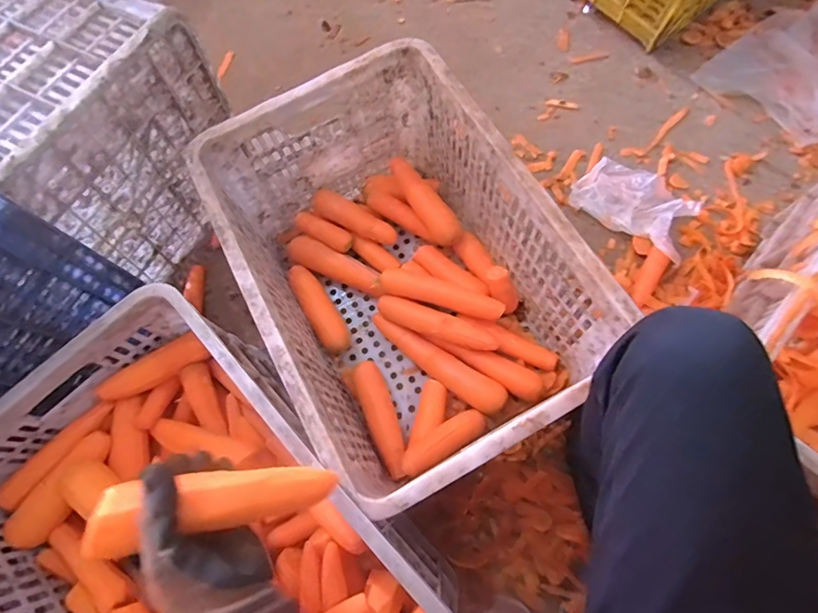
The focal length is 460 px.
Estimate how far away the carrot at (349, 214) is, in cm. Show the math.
Edges: (312, 196), (396, 239)
Actual size ≈ 15.9 cm
Size in pixels = √((396 − 312)² + (239 − 196)²) = 94 px
Distance = focal length × actual size / size in pixels = 460 × 15.9 / 94 = 77.8 cm
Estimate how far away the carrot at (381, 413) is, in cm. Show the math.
Edges: (359, 363), (404, 477)
Actual size ≈ 18.5 cm
Size in pixels = √((404 − 359)² + (477 − 363)²) = 123 px
Distance = focal length × actual size / size in pixels = 460 × 18.5 / 123 = 69.2 cm
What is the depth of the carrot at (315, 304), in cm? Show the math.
Edges: (292, 265), (344, 351)
Actual size ≈ 16.5 cm
Size in pixels = √((344 − 292)² + (351 − 265)²) = 100 px
Distance = focal length × actual size / size in pixels = 460 × 16.5 / 100 = 75.9 cm
